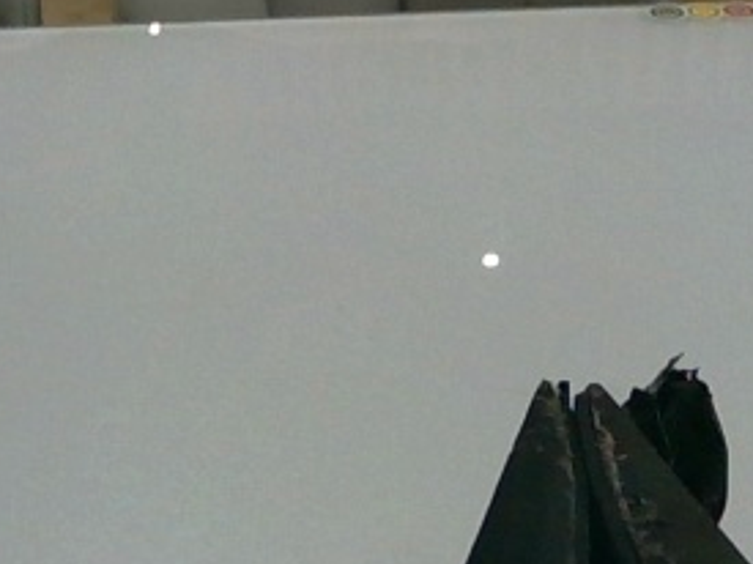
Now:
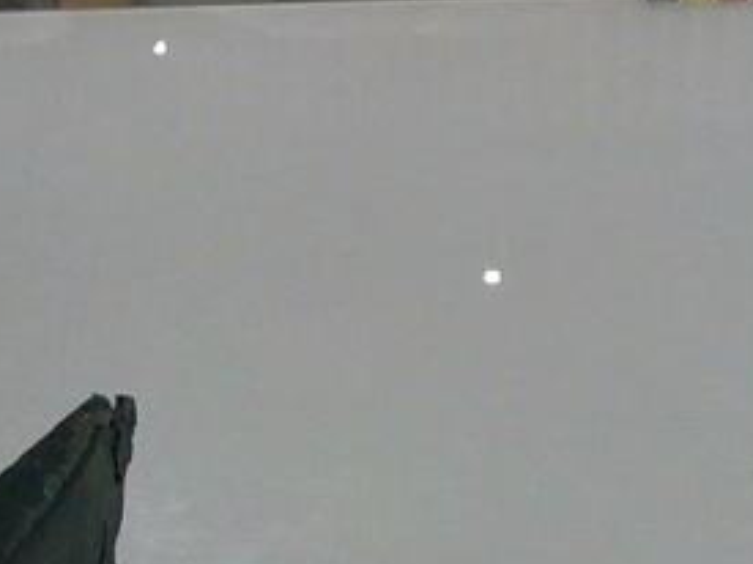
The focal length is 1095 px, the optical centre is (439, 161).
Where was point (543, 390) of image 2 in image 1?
hidden
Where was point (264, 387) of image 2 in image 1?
[248, 461]
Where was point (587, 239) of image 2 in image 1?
[589, 287]
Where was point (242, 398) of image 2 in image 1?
[225, 474]
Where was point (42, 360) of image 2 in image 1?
[14, 430]
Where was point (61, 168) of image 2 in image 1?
[38, 207]
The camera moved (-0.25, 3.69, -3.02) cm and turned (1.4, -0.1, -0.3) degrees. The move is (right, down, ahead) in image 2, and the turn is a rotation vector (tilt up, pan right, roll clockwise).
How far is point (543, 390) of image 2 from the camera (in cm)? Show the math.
Match in image 1: hidden, so can't triangulate
Depth by eye ≈ 48.7 cm
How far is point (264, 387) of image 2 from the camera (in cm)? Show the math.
Match in image 1: (248, 461)
Lens distortion: small
With the camera's turn undone = (248, 461) rotated by (-1.4, 0.1, 0.3) degrees = (247, 489)
Disparity in y = 489 - 387 = 102 px
Pixels from centre = 489 - 161 = 328 px
Depth = (focal length * move down - pixels from centre * move ahead) / disparity = (1095 * 3.69 - 328 * (-3.02)) / 102 = (4040.55 - (-990.56)) / 102 = 5031.11 / 102 = 49.3 cm
